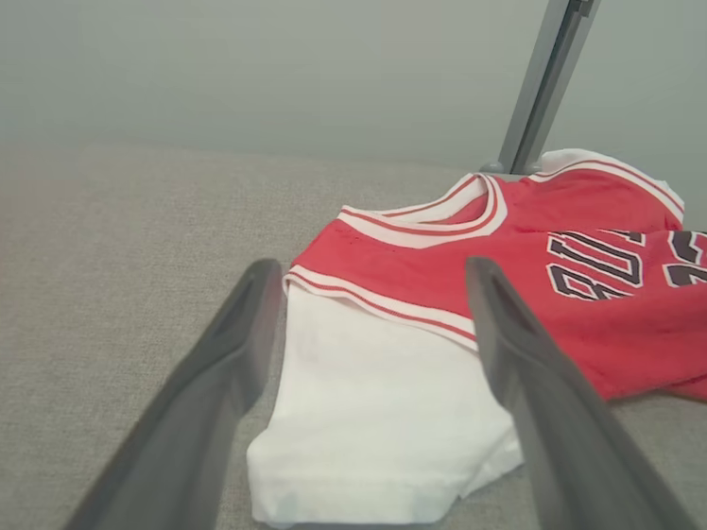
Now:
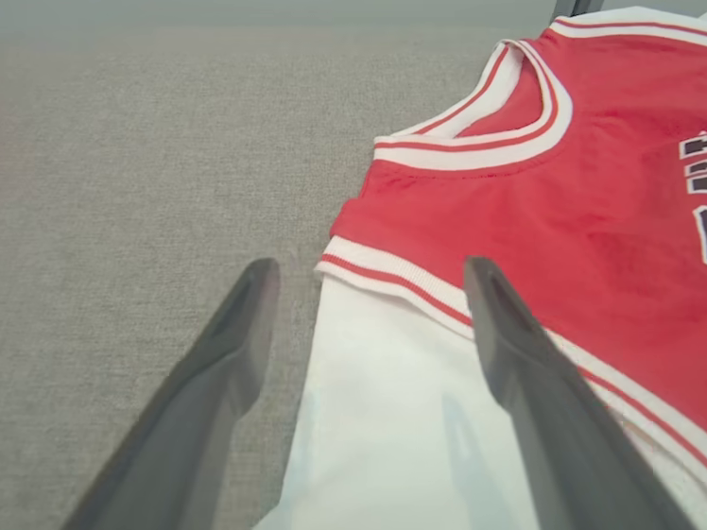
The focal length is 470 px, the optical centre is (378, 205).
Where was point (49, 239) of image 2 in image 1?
[40, 360]
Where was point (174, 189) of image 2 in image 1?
[159, 316]
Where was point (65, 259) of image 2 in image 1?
[54, 380]
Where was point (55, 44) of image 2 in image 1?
[53, 161]
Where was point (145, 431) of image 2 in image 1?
on the gripper
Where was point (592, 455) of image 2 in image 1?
on the gripper
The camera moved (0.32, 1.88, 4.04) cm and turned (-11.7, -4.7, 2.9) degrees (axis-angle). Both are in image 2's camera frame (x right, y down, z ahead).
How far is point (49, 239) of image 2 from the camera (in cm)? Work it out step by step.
In image 1: (40, 360)
Lens distortion: too large to triangulate
Estimated depth ≈ 19.5 cm
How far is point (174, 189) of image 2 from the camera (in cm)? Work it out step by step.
In image 1: (159, 316)
Lens distortion: small
Corrected for the turn = (159, 316) rotated by (11.7, 4.7, -2.9) degrees = (213, 225)
Shift in x = 213 − 174 = 39 px
Pixels from centre = 213 − 378 = -165 px
Depth = (focal length × move right − pixels from centre × move ahead) ÷ shift = (470 × 0.32 − (-165) × 4.04) ÷ 39 = (150.4 − (-666.6)) ÷ 39 = 817 ÷ 39 = 20.9 cm
